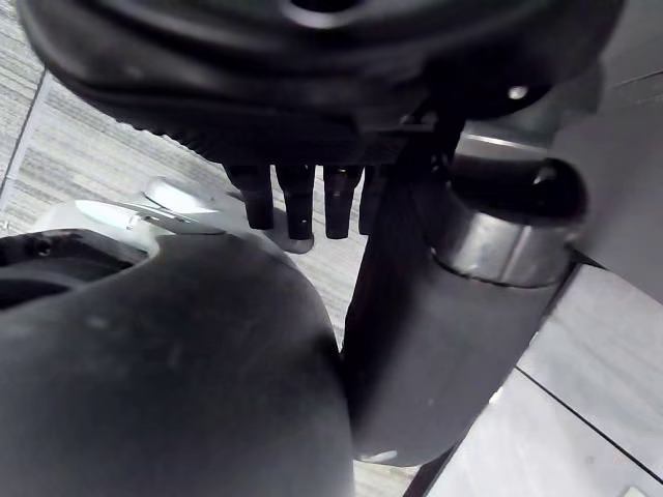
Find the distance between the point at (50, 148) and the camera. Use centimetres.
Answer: 52.4 cm.
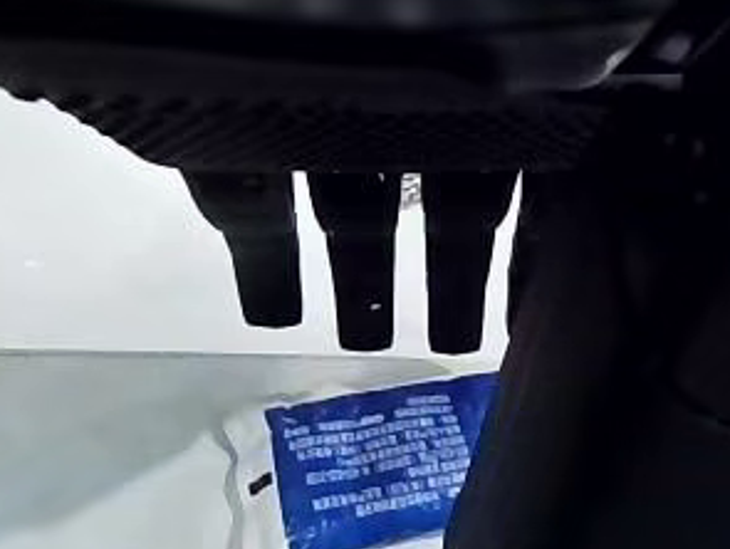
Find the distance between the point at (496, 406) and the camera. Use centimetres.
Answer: 7.1 cm.
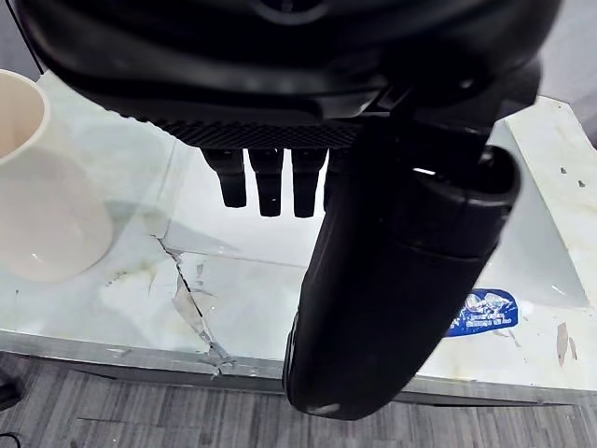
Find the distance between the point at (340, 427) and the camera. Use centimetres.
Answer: 87.8 cm.
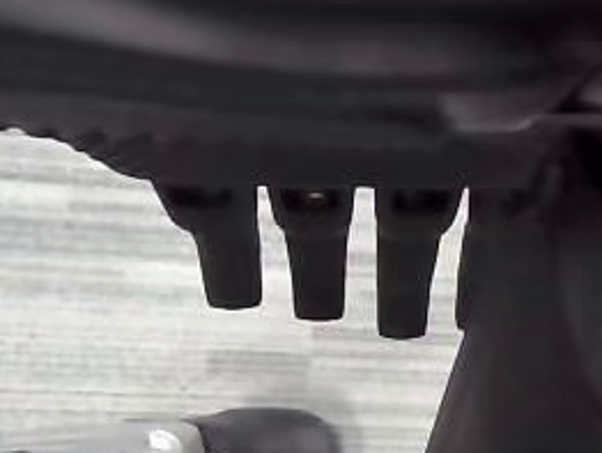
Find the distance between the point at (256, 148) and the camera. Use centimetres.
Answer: 7.2 cm.
